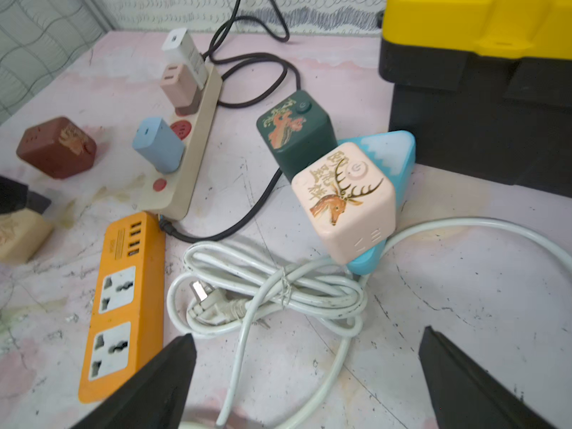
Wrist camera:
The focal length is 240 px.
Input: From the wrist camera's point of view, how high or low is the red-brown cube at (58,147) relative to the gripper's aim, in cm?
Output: Moving 1.4 cm up aligns it.
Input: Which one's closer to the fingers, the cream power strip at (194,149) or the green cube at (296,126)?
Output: The green cube — that one's closer.
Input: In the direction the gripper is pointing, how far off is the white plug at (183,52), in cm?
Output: Close to 29.6 cm.
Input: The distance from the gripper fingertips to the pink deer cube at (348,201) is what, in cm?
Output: roughly 8.4 cm
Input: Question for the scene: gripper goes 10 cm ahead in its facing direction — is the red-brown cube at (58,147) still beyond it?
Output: yes
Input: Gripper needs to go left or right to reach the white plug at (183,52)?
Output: Left, judging by the image.
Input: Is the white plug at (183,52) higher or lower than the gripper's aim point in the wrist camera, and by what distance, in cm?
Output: Nudge it 11.9 cm up.
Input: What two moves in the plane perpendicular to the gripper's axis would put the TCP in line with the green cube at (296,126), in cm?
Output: Shift 0.9 cm left and 5.7 cm up.
